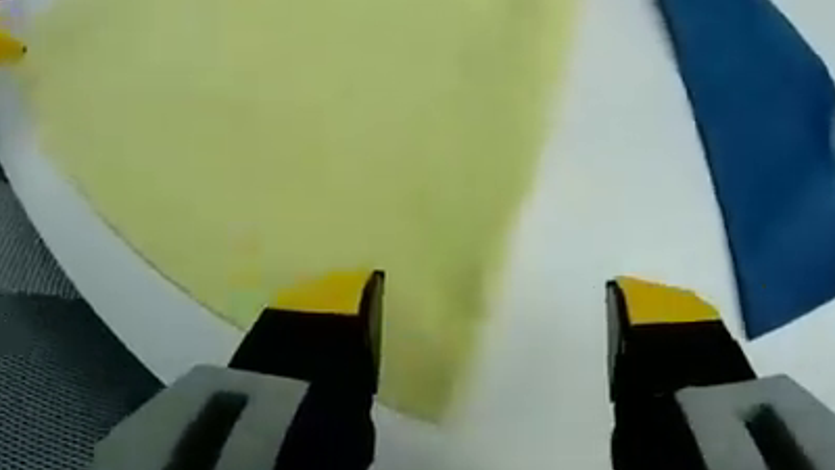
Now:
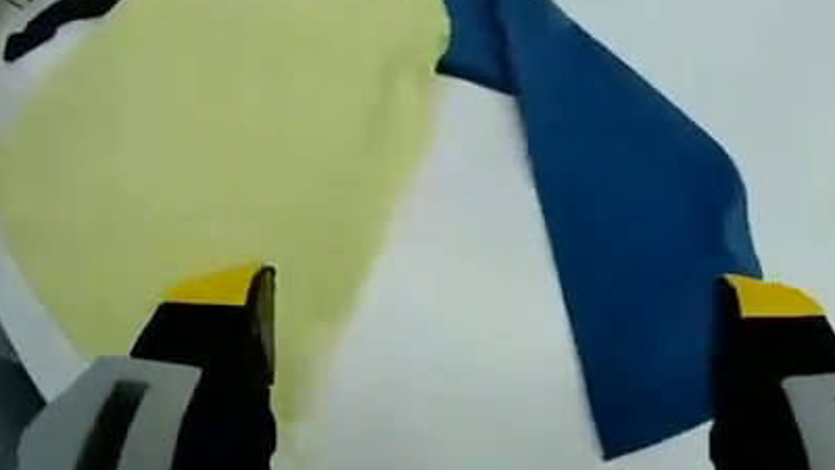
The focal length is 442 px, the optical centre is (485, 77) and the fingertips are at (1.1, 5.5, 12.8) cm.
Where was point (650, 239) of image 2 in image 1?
[777, 138]
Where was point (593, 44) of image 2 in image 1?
out of view
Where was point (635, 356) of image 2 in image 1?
[773, 245]
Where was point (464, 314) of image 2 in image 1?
[631, 206]
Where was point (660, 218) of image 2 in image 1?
[784, 119]
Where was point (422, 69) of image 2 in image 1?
out of view
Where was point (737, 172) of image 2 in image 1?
out of view
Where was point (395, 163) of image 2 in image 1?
[549, 49]
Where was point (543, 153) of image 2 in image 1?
[687, 46]
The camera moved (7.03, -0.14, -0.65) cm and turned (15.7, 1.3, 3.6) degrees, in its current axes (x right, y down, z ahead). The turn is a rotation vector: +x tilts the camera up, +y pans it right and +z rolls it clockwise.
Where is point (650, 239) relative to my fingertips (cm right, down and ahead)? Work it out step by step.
Match in image 1: (777, 138)
Lens distortion: too large to triangulate
Depth by eye ≈ 17.8 cm
Right of the camera ≈ 7.3 cm
Down from the camera ≈ 7.2 cm
Offset = (right, down, depth) − fingertips = (7.3, 7.2, 17.8) − (1.1, 5.5, 12.8) = (6.2, 1.7, 5.0) cm
Is that point where the fingertips would close? no
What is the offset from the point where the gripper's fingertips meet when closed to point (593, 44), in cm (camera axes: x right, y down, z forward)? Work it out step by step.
Match in image 1: out of view, so can't triangulate
Depth by eye ≈ 27.3 cm
Right of the camera = (x − centre x) × depth / focal length = (593 − 485) × 27.3 / 442 = 6.7 cm
Down from the camera = (y − centre y) × depth / focal length = (44 − 77) × 27.3 / 442 = -2.0 cm
Offset = (right, down, depth) − fingertips = (6.7, -2.0, 27.3) − (1.1, 5.5, 12.8) = (5.6, -7.5, 14.5) cm
Is that point where the fingertips would close? no
